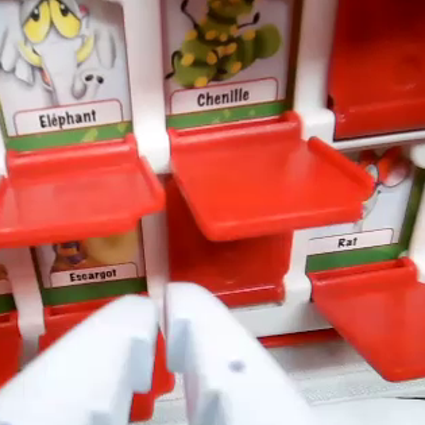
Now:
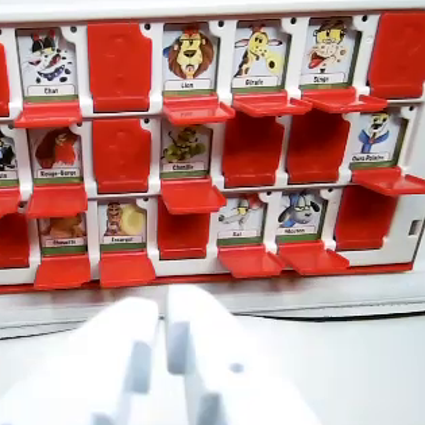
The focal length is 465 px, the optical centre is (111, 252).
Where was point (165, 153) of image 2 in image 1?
[175, 62]
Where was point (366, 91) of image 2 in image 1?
out of view
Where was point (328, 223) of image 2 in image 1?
out of view
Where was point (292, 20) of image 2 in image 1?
out of view
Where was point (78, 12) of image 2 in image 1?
out of view
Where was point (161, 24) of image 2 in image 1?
out of view
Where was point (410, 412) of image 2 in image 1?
out of view
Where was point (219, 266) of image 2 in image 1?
[311, 318]
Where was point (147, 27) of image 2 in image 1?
out of view
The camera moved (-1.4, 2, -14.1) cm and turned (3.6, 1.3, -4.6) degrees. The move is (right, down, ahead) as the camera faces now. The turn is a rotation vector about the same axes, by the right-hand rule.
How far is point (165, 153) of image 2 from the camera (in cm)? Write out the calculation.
In image 1: (175, 62)
Lens distortion: small
Corrected for the turn = (175, 62) rotated by (-3.6, -1.3, 4.6) degrees = (176, 101)
Disparity in y = 101 - 153 = -52 px
Pixels from centre = 101 - 252 = -151 px
Depth = (focal length · move down - pixels from centre · move ahead) / disparity = (465 · 2 - (-151) · (-14.1)) / (-52) = (930 - 2129.1) / (-52) = -1199.1 / (-52) = 23.1 cm
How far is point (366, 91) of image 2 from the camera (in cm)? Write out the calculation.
In image 1: out of view, so can't triangulate
Estimated depth ≈ 22.0 cm
